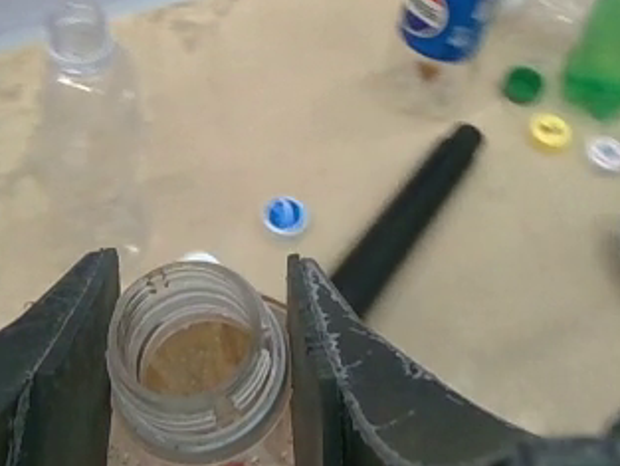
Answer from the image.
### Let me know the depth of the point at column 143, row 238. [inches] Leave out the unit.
20.3

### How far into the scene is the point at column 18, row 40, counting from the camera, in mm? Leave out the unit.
594

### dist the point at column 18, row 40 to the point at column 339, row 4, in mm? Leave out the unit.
268

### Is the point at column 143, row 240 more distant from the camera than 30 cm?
Yes

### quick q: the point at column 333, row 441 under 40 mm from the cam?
No

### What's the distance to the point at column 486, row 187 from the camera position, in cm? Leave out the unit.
56.4

